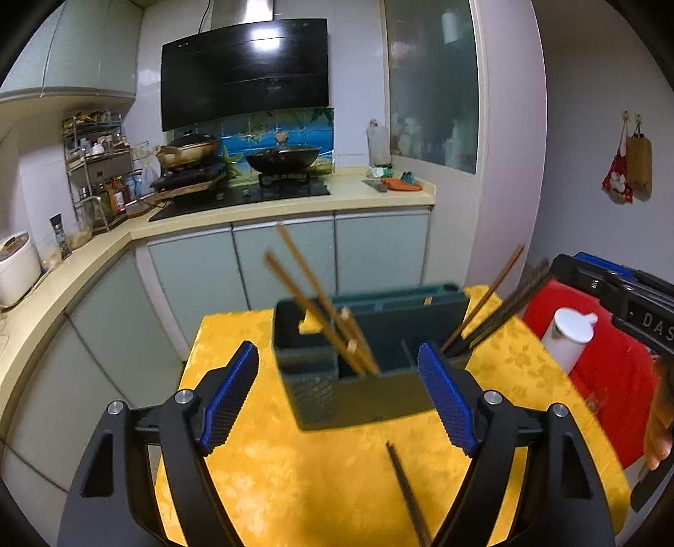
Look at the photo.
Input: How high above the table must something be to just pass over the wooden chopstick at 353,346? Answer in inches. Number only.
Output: 7.3
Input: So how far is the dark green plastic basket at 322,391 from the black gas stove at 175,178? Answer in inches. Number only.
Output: 38.7
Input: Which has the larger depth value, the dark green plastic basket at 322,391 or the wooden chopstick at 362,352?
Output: dark green plastic basket
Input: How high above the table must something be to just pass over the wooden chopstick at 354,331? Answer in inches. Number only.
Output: 7.8
